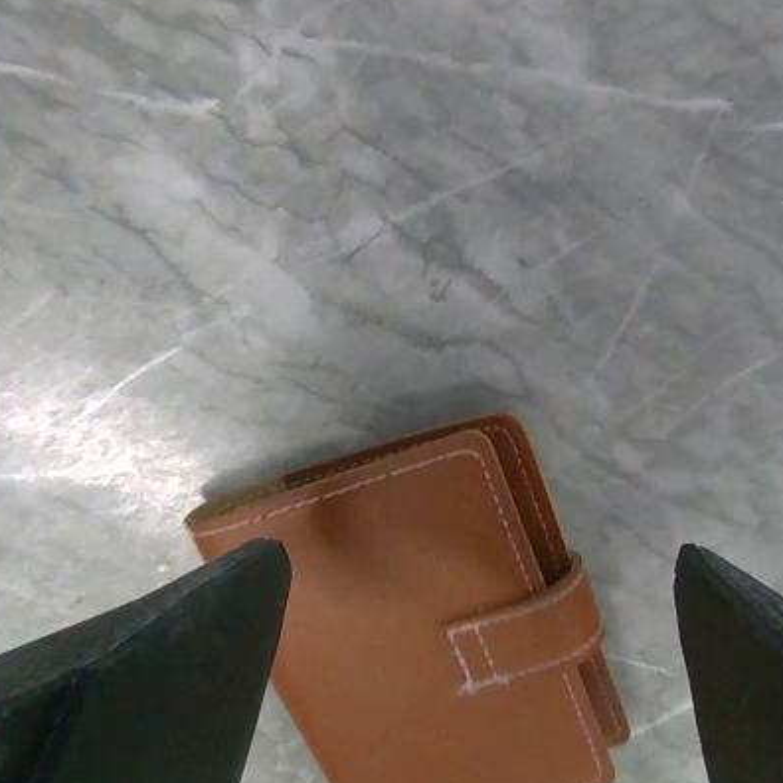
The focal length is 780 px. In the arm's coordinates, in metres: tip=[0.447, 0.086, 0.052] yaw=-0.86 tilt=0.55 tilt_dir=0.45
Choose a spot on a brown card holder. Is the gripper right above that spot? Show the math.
Brown card holder: pixel (390, 582)
Where the gripper would land: (502, 520)
Offset right in the image: about -0.025 m
Offset up in the image: about -0.014 m
Image right, in the arm's axes = (cos(yaw), sin(yaw)) = (cos(-0.86), sin(-0.86)) = (0.652, -0.758)
Image up, in the arm's axes = (-sin(yaw), cos(yaw)) = (0.758, 0.652)
Move = offset right * image right + offset up * image up = -0.025 * (0.652, -0.758) + (-0.014) * (0.758, 0.652) = (-0.027, 0.010) m
New position = tip + move = (0.447, 0.086) + (-0.027, 0.010) = (0.420, 0.096) m
Length of the move = sqrt((-0.027)^2 + 0.010^2) = 0.029 m
Lined up (within 0.02 m)? 0.029 >= 0.02, so no
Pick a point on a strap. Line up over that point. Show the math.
Strap: pixel (522, 645)
Where the gripper would land: (502, 520)
Offset right in the image: about 0.004 m
Offset up in the image: about -0.032 m
Image right, in the arm's axes = (cos(yaw), sin(yaw)) = (cos(-0.86), sin(-0.86)) = (0.652, -0.758)
Image up, in the arm's axes = (-sin(yaw), cos(yaw)) = (0.758, 0.652)
Move = offset right * image right + offset up * image up = 0.004 * (0.652, -0.758) + (-0.032) * (0.758, 0.652) = (-0.022, -0.024) m
New position = tip + move = (0.447, 0.086) + (-0.022, -0.024) = (0.425, 0.062) m
Length of the move = sqrt((-0.022)^2 + (-0.024)^2) = 0.033 m
Lined up to begin with (within 0.02 m)? 0.033 >= 0.02, so no
